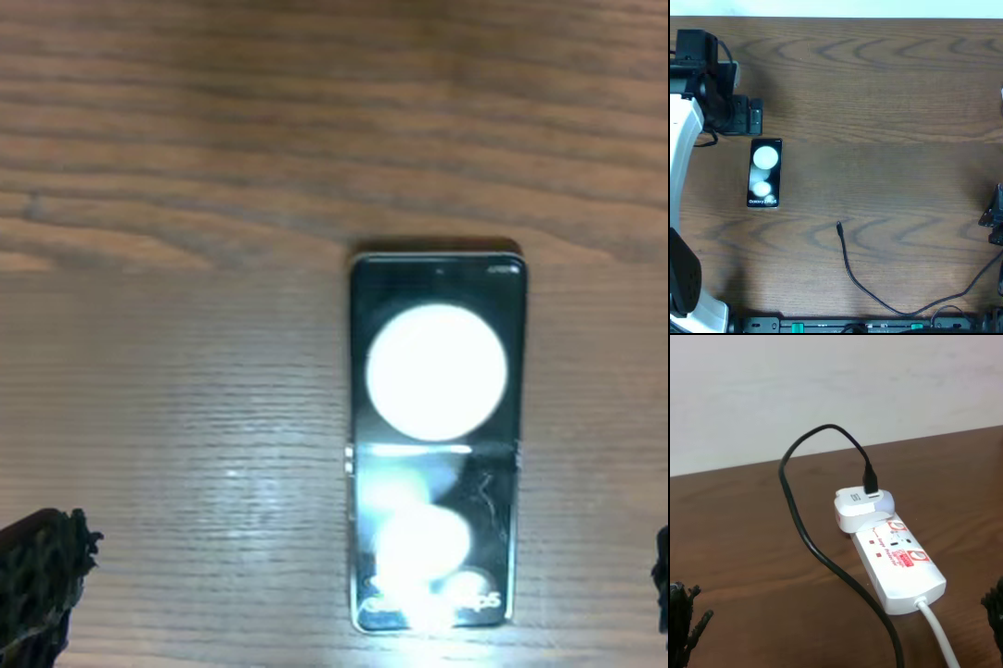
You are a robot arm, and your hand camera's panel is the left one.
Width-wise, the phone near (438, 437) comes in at 2.7 inches.
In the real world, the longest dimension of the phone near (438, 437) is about 6.4 inches.
